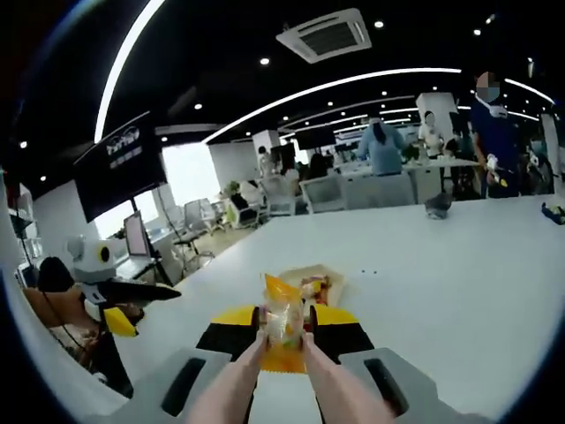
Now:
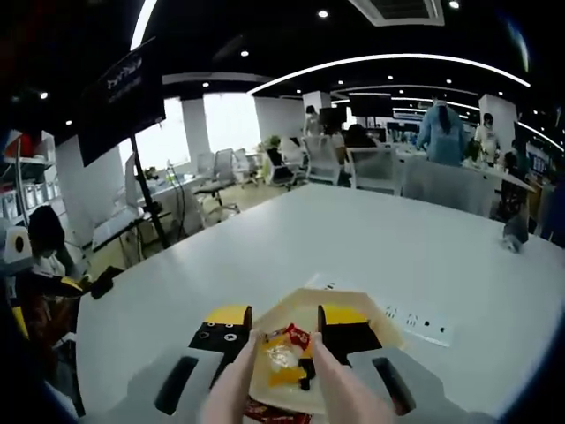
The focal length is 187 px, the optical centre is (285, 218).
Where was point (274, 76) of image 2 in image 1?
[224, 123]
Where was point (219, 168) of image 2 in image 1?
[189, 219]
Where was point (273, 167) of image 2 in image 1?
[238, 211]
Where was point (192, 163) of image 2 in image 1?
[160, 218]
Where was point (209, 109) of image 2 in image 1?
[168, 163]
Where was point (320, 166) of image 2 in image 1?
[278, 202]
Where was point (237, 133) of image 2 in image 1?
[196, 184]
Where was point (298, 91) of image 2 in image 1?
[248, 133]
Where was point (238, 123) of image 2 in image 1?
[197, 173]
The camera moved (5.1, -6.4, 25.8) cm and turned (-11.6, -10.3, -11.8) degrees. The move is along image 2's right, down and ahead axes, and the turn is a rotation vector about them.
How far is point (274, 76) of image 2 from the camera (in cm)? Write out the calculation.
In image 1: (224, 123)
Lens distortion: too large to triangulate
Depth by eye ≈ 376.4 cm
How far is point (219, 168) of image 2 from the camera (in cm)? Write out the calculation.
In image 1: (189, 219)
Lens distortion: too large to triangulate
Depth by eye ≈ 264.9 cm
